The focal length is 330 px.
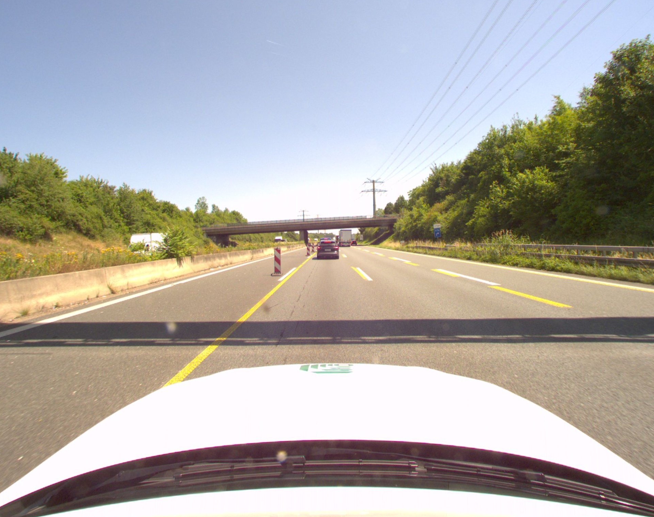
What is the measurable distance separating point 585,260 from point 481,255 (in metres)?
9.25

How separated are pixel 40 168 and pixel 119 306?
50.6m

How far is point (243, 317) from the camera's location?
22.2ft

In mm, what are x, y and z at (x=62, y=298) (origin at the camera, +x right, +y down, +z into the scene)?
(-6506, 950, 8131)

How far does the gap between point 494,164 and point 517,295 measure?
1271 inches

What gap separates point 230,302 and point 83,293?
4.14 meters

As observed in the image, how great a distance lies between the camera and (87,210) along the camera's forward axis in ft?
154

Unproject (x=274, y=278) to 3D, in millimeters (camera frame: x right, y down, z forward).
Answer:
(-2193, 773, 13895)

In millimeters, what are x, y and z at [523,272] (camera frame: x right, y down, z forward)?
(8792, 566, 15074)

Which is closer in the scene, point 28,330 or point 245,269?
point 28,330

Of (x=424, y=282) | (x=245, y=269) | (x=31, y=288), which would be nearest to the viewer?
(x=31, y=288)

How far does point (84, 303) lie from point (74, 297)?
0.98 ft

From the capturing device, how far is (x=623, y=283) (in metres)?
11.2

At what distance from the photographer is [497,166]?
1343 inches

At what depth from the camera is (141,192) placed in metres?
69.4

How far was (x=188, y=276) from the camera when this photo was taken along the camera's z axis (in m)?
14.4

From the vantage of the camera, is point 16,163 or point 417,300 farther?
point 16,163

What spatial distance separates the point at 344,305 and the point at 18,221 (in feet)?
145

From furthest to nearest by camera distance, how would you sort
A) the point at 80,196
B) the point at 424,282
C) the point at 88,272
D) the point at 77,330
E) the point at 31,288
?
the point at 80,196
the point at 424,282
the point at 88,272
the point at 31,288
the point at 77,330

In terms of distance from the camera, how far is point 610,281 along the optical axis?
1169 cm

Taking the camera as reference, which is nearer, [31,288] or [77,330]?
[77,330]

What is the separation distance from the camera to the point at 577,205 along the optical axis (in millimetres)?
20469

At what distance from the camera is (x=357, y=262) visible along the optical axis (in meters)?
22.9
